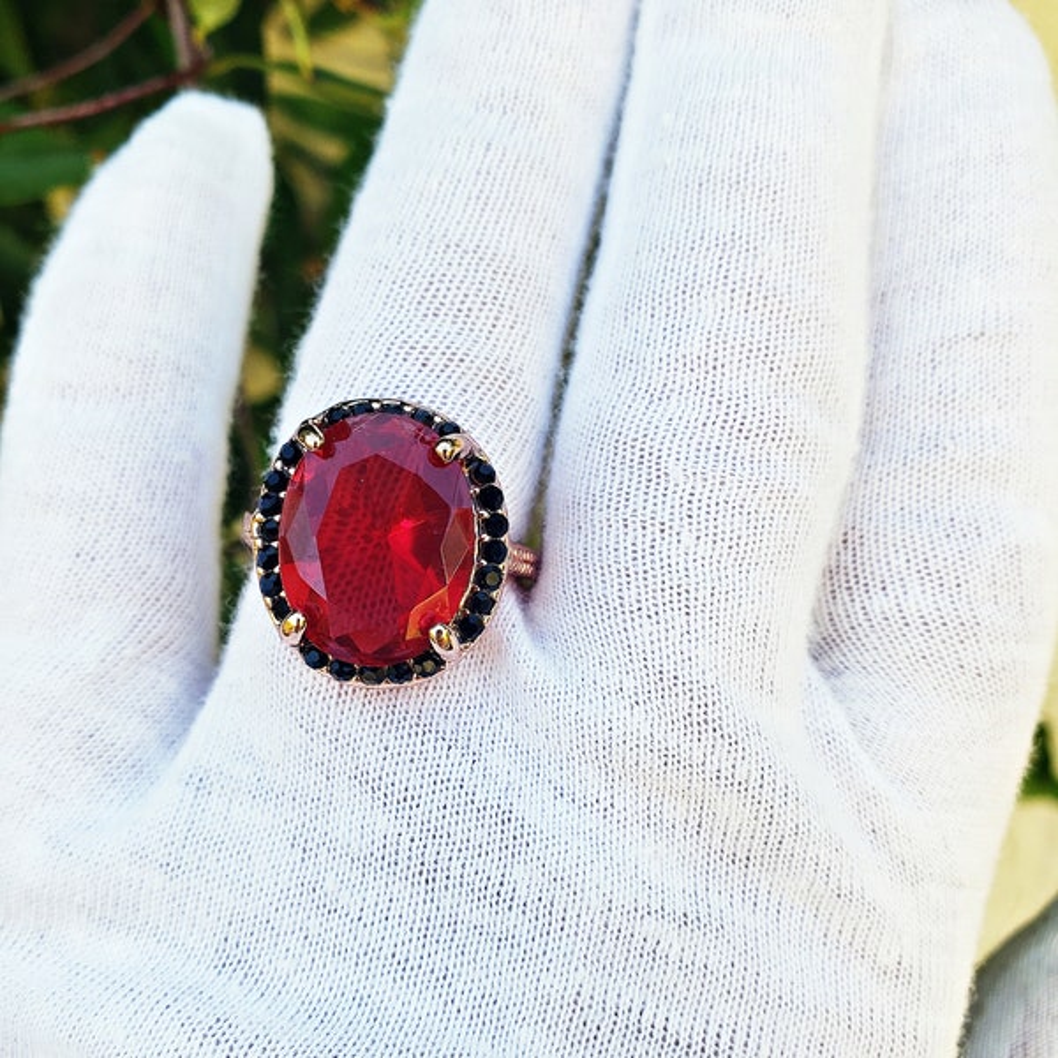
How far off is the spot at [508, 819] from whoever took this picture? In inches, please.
5.0 inches

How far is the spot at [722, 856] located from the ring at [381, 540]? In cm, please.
3.5 centimetres

